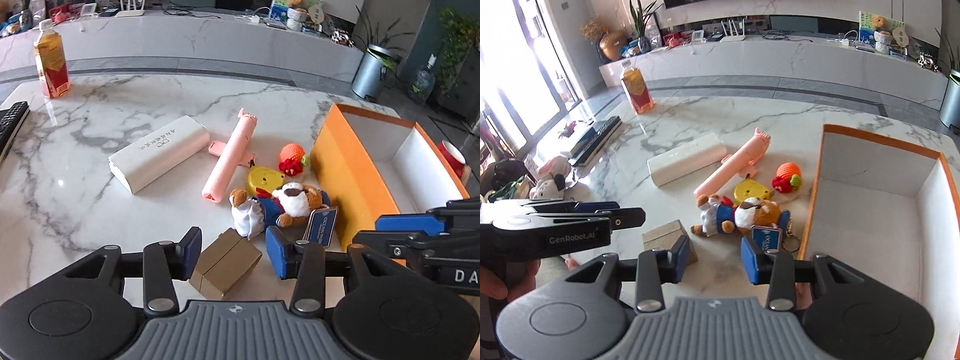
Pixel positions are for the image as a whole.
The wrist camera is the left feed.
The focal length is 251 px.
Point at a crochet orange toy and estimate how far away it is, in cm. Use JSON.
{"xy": [293, 156], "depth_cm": 37.6}
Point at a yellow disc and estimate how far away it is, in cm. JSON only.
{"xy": [265, 180], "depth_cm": 35.2}
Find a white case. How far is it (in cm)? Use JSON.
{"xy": [159, 156], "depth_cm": 33.8}
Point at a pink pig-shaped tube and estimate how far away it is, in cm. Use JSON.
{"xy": [231, 156], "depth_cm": 35.1}
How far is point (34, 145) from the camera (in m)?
0.340
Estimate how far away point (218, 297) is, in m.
0.204
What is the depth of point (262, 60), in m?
1.701
